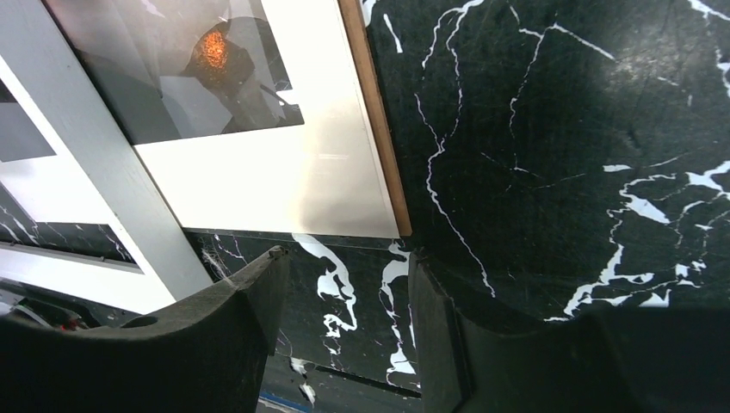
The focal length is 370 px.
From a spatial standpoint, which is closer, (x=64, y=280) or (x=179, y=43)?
(x=179, y=43)

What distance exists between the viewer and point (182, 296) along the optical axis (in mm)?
213

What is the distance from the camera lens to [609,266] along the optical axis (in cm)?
12.3

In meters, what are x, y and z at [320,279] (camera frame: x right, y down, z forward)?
(-0.023, 0.035, 0.191)

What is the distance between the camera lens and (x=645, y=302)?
0.411 feet

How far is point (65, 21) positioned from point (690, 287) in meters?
0.250

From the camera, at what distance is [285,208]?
167mm

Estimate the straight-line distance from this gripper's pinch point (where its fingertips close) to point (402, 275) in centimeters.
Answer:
3.1

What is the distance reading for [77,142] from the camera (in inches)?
6.34

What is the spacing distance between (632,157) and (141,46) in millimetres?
174

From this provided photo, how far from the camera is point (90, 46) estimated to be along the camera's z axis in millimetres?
155

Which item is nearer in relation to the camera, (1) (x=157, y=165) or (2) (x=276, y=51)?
(2) (x=276, y=51)

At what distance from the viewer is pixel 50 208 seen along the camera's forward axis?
268 mm

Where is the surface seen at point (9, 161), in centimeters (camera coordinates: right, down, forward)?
(-24.0, -3.3, 24.9)

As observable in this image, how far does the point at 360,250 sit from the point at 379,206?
30 mm

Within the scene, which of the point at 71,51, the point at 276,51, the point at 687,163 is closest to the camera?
the point at 687,163

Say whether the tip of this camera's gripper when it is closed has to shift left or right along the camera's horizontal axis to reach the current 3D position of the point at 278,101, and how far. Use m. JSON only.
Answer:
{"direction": "left", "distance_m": 0.024}

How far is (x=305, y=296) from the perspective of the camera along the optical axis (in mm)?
206

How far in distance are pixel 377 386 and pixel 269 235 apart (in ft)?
0.412

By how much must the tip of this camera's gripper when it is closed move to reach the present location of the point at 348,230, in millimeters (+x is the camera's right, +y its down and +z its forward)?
(0, -9, 11)

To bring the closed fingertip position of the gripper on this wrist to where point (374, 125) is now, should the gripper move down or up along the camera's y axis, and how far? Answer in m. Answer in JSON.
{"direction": "up", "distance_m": 0.046}

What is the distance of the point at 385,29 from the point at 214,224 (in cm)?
13.7

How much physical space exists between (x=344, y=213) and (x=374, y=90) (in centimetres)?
5.5

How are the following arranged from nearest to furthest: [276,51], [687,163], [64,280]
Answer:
1. [687,163]
2. [276,51]
3. [64,280]

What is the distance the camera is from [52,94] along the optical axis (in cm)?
15.2

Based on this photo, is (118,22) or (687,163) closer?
(687,163)

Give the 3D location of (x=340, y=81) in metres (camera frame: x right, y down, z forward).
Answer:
(-0.008, -0.042, 0.121)
